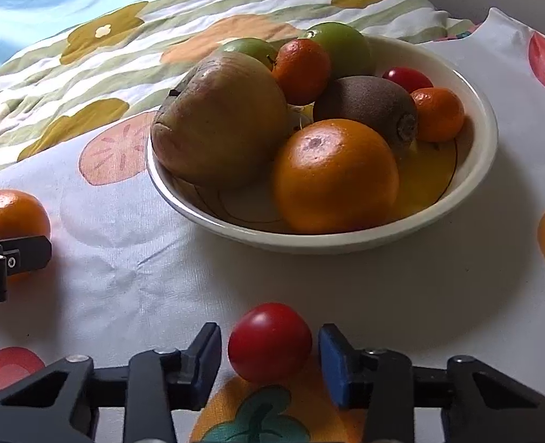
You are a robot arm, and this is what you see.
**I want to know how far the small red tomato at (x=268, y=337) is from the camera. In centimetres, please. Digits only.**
13.1

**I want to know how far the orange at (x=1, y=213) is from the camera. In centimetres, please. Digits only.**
19.3

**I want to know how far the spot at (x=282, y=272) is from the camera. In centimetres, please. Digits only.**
19.2

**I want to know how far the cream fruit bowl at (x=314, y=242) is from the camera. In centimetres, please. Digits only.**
15.7

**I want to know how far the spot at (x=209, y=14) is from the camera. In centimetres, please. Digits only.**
89.9

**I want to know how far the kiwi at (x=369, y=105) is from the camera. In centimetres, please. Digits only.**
19.5

